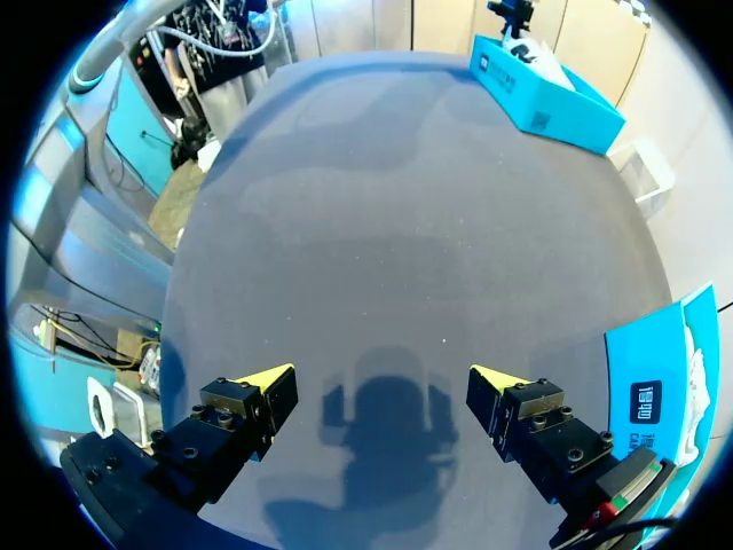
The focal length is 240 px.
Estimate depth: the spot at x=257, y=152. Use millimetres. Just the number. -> 362
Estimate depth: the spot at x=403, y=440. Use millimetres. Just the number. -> 203
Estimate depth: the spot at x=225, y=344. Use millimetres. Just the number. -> 241
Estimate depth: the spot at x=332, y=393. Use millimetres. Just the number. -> 222
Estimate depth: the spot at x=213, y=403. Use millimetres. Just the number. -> 63
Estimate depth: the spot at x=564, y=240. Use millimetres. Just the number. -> 275
